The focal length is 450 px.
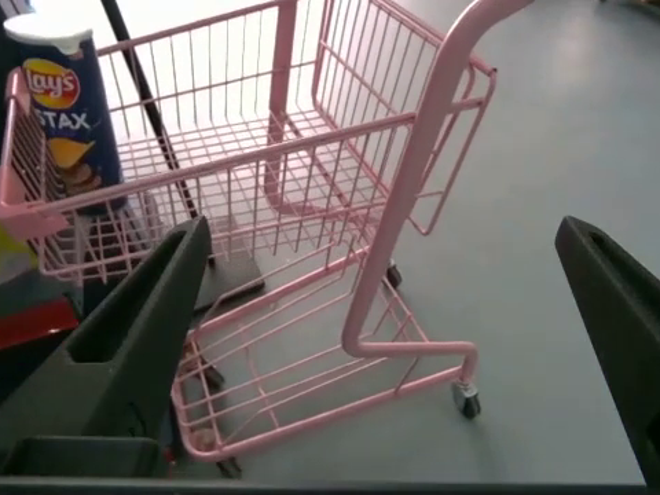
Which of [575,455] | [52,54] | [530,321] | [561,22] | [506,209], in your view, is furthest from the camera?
[561,22]

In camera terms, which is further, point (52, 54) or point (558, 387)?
point (558, 387)

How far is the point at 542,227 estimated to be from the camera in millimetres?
1454

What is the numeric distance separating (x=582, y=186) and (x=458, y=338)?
83.3 cm

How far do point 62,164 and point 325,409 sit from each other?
0.76 meters

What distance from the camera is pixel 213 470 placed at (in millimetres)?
918

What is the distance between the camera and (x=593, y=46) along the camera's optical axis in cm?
232.8

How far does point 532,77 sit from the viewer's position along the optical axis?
2.12 m

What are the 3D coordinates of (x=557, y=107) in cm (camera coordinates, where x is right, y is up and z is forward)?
(98.4, 60.4, 191.0)

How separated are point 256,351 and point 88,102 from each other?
772mm

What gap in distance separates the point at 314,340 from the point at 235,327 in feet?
0.65

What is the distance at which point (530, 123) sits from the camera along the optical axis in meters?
1.82

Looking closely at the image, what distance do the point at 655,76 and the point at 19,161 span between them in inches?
101.82

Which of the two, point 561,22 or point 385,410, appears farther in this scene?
point 561,22

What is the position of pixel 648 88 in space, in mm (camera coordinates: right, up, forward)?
(1484, 742, 2039)

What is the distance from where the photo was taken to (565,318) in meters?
1.23

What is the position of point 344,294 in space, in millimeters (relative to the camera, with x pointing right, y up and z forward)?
(39, -127, 1203)

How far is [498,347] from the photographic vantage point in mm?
1179

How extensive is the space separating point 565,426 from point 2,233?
1.15 m

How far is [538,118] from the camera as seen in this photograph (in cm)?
184.1

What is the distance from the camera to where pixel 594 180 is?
1.61m

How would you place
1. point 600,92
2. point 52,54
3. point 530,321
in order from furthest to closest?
1. point 600,92
2. point 530,321
3. point 52,54

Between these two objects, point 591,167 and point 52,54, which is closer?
point 52,54
